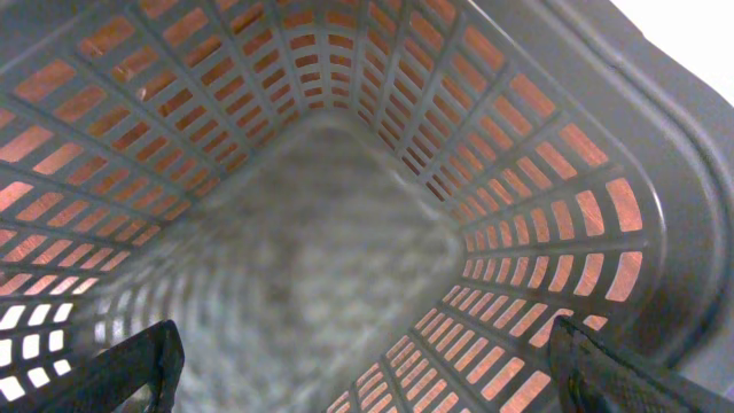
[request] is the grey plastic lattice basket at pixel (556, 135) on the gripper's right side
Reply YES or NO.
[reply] YES
